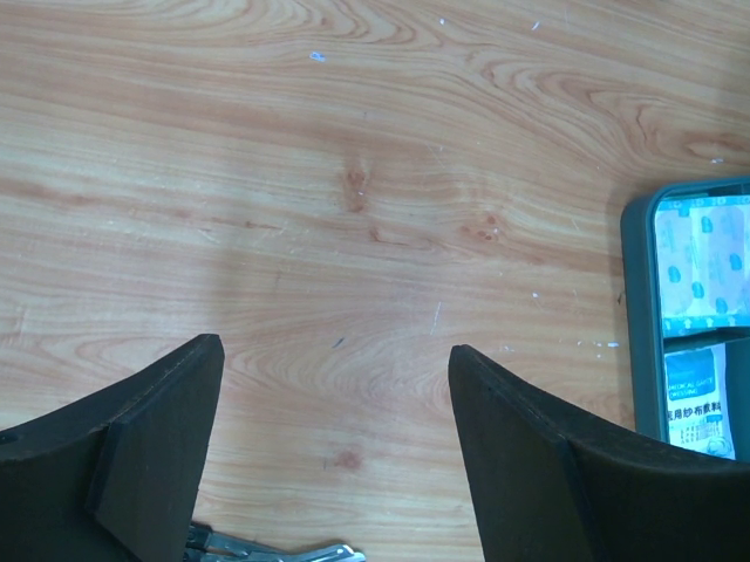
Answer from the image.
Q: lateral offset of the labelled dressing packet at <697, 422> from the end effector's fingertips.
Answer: Right 9.9 in
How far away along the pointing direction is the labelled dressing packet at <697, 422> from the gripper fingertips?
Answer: 3.0 in
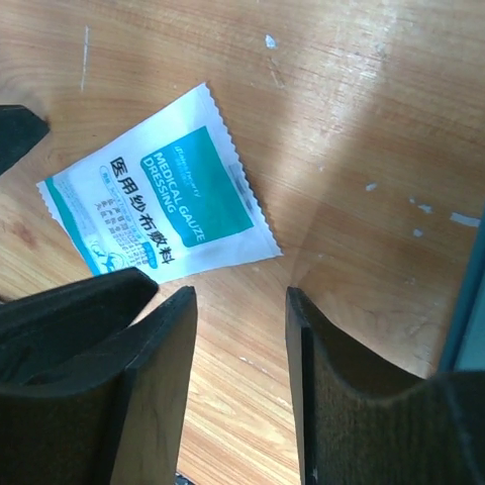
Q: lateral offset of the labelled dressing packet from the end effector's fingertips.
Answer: Left 1.3 in
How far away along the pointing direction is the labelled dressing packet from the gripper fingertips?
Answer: 1.2 in
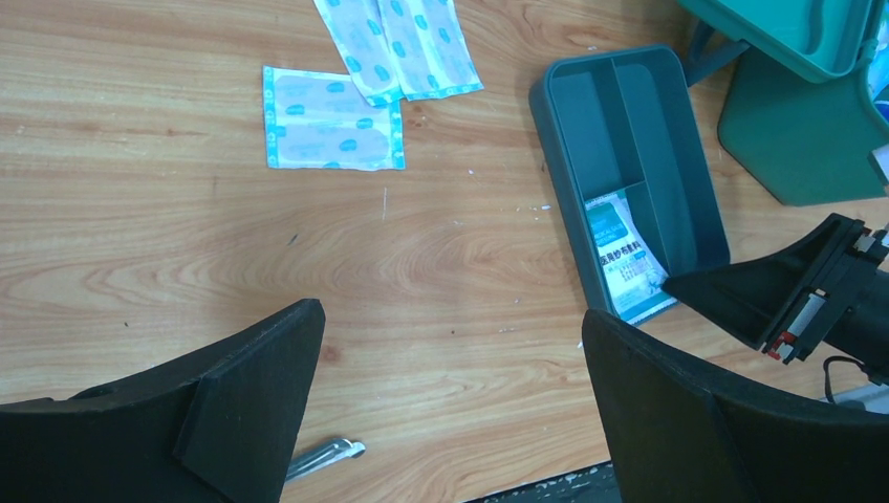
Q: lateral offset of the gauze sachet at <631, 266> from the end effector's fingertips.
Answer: Right 5.7 in
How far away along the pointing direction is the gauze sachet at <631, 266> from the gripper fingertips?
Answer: 5.9 in
